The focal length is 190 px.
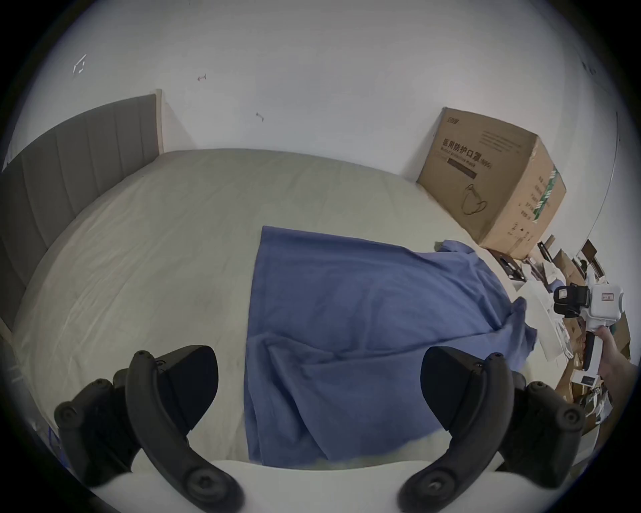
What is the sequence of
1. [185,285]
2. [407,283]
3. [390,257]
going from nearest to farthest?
[185,285] → [407,283] → [390,257]

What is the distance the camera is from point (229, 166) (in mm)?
587

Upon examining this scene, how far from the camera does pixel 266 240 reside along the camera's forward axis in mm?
324

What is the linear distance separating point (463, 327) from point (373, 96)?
0.99 m

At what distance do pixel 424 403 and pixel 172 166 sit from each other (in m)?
0.99

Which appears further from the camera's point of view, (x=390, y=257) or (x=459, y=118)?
(x=459, y=118)

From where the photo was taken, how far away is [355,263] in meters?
0.33

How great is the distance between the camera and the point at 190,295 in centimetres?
22.1

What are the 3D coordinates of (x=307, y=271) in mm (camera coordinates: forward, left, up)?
(297, 22, -23)

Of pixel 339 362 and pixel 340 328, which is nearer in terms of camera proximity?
pixel 339 362

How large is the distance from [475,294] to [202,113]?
1274 mm

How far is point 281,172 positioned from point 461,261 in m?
0.61

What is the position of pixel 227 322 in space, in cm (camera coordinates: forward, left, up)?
(21.0, 11.6, -8.1)

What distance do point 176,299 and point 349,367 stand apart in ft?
0.80

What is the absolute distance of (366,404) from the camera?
6.29 inches

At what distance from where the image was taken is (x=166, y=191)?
41.0cm

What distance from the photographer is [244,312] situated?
22.6 centimetres

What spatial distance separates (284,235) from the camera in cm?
33.6

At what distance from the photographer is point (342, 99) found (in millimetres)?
689

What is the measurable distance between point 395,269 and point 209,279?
320 mm

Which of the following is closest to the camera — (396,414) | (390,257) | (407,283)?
(396,414)

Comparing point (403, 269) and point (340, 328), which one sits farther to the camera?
point (403, 269)

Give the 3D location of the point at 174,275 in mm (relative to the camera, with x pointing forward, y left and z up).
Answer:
(236, 226, -27)
